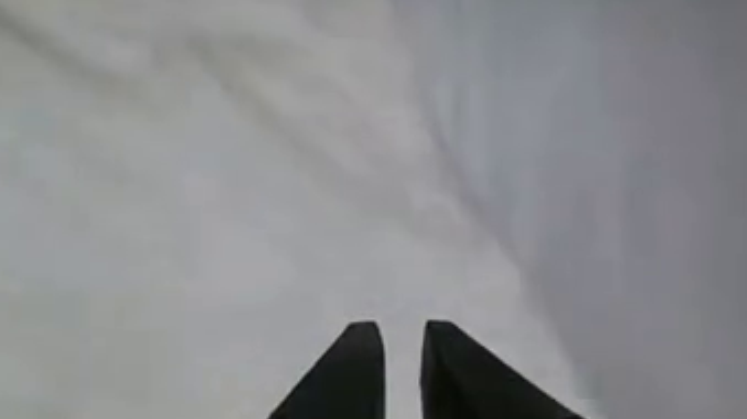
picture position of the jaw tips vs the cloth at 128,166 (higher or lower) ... lower
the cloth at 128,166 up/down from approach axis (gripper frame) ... down by 2.3 centimetres
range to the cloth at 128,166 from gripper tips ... 21.7 centimetres
